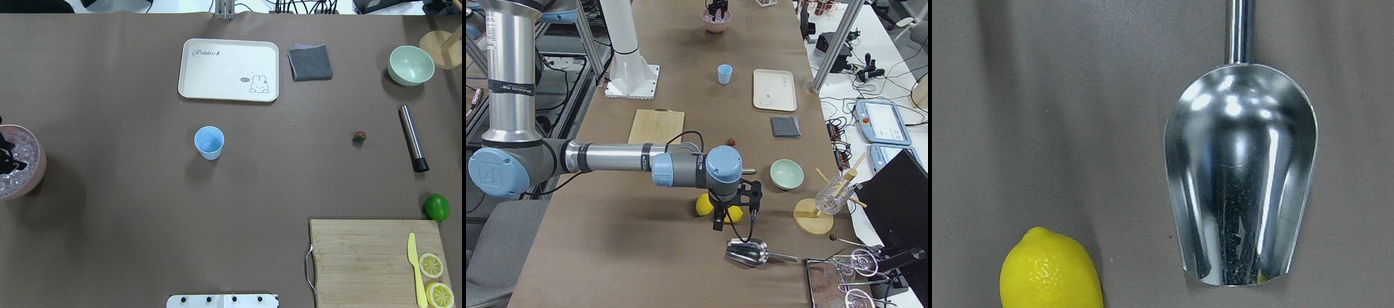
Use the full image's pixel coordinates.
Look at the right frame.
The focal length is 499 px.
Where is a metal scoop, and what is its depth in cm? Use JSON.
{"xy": [1241, 180], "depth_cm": 32.7}
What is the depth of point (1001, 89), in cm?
37.3
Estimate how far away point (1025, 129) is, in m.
0.370
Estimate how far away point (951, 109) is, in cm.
37.5
